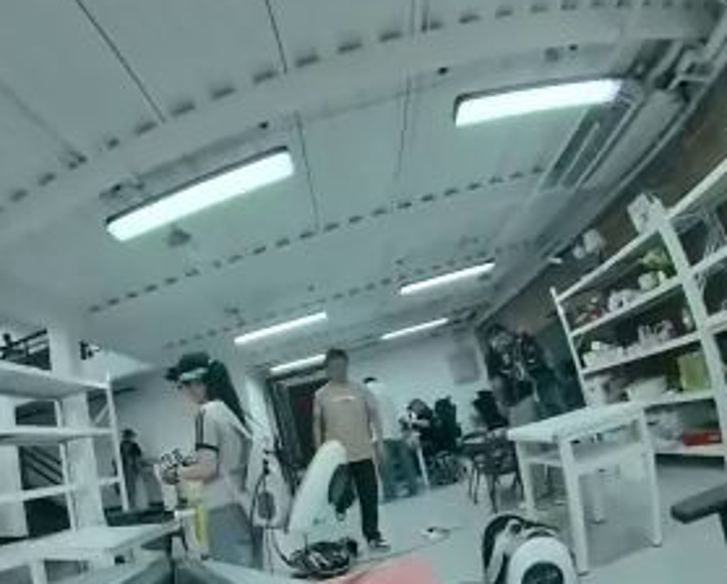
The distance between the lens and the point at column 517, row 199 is 15 feet.
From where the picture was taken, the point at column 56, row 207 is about 6 feet away.
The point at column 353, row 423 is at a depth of 11 feet.
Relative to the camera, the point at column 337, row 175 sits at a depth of 11 feet.
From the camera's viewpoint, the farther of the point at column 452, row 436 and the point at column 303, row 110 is the point at column 452, row 436.
